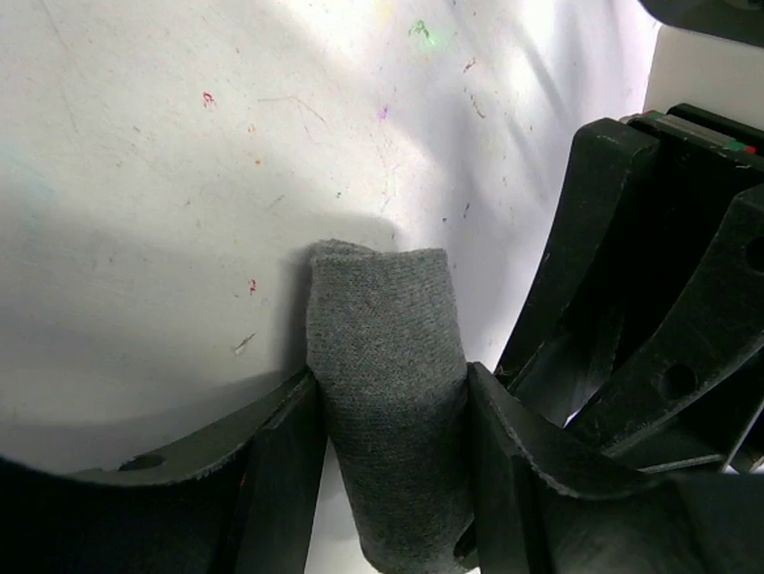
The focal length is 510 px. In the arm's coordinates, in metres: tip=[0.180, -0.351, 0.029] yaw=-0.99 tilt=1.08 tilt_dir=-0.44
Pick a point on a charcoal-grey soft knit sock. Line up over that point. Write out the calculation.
Charcoal-grey soft knit sock: at (387, 365)
Where the gripper would land: (343, 353)
Offset right in the image ≈ -0.020 m (as if seen from straight overhead; perspective puts the point's pixel right of the landing spot)
Offset up in the image ≈ 0.015 m (as if seen from straight overhead; perspective puts the point's pixel below the landing spot)
Image right, in the arm's axes = (cos(yaw), sin(yaw)) = (cos(-0.99), sin(-0.99)) = (0.549, -0.836)
Image up, in the arm's axes = (-sin(yaw), cos(yaw)) = (0.836, 0.549)
Move = offset right · image right + offset up · image up = -0.020 · (0.549, -0.836) + 0.015 · (0.836, 0.549) = (0.002, 0.025) m
New position = tip + move = (0.180, -0.351) + (0.002, 0.025) = (0.182, -0.326) m
Distance to move = √(0.002² + 0.025²) = 0.025 m
Lined up already (within 0.02 m)? 0.025 ≥ 0.02, so no
